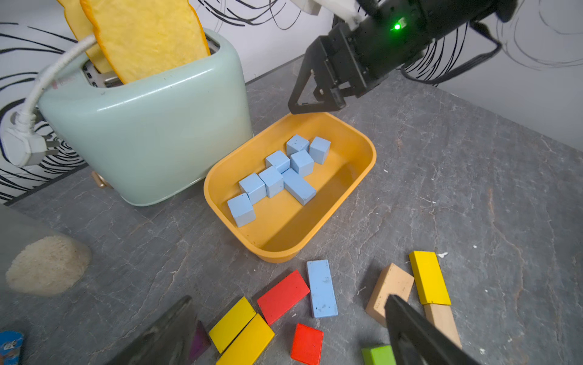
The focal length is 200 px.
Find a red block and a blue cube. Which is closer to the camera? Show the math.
Red block: at (284, 295), depth ≈ 24.5 cm
Blue cube: at (270, 175), depth ≈ 32.0 cm
Comparison: 24.5 < 32.0
Answer: red block
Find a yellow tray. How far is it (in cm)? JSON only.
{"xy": [286, 224], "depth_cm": 30.8}
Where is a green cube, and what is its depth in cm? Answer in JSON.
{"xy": [381, 354], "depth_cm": 20.5}
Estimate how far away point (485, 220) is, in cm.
32.6
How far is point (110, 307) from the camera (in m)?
0.247
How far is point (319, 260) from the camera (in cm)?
26.9
